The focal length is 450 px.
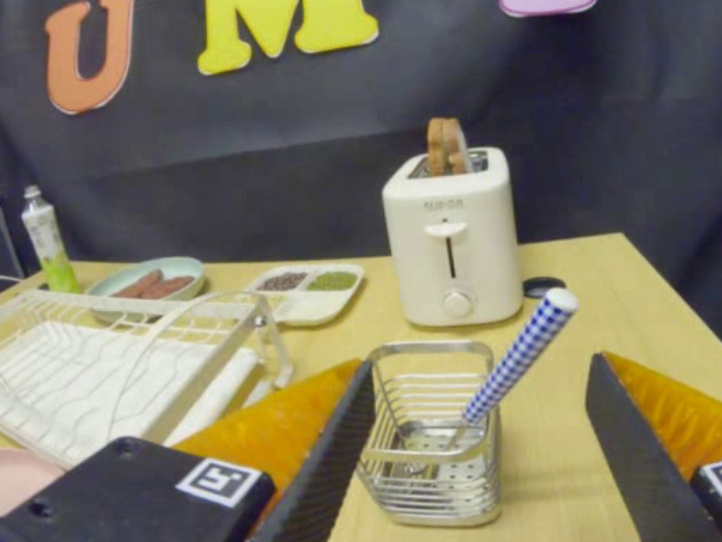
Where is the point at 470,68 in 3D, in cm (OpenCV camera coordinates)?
(15.9, -35.6, 61.7)

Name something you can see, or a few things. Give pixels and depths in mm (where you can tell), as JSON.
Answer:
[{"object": "cream toaster", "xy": [452, 235], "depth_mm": 377}, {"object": "small wire basket", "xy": [429, 438]}, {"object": "green-capped tube", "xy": [45, 238]}, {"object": "blue-and-white checked handle", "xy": [522, 352]}, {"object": "white wire dish rack", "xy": [96, 369]}, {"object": "divided tray", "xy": [308, 289], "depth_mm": 571}]

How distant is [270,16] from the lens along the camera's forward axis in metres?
0.639

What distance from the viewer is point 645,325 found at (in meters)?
0.351

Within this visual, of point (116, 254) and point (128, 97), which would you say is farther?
point (116, 254)

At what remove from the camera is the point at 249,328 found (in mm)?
381

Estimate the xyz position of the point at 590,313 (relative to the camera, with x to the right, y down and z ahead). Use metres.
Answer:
(0.215, 0.054, 0.396)

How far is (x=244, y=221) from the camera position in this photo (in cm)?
79.1

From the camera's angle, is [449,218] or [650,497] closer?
[650,497]

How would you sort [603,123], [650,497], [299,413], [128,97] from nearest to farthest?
[650,497] → [299,413] → [603,123] → [128,97]

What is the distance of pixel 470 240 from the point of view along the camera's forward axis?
379 millimetres

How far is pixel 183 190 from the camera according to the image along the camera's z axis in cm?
79.4

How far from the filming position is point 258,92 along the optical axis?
27.32 inches

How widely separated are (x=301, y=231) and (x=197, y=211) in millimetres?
212

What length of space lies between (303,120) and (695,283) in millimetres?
794

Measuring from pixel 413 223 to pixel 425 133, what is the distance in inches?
13.73

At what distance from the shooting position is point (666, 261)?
68.4 cm

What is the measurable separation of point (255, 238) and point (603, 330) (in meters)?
0.606
